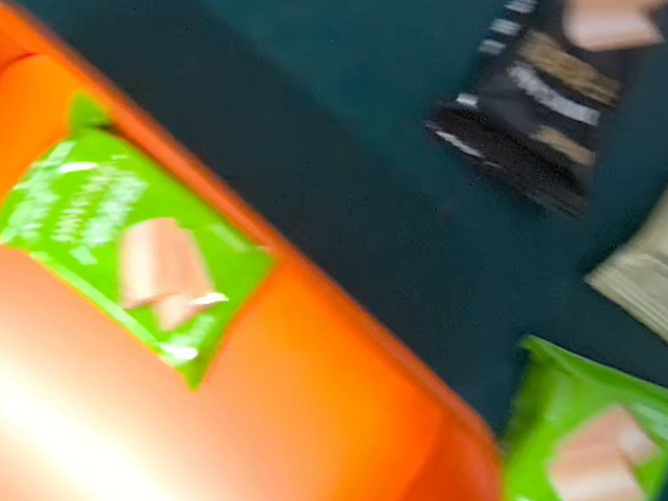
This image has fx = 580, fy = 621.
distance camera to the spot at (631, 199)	21.7 cm
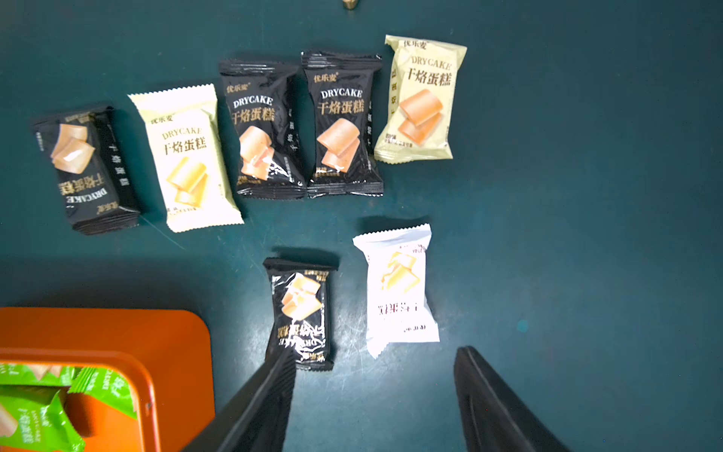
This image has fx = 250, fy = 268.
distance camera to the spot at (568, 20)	18.4 cm
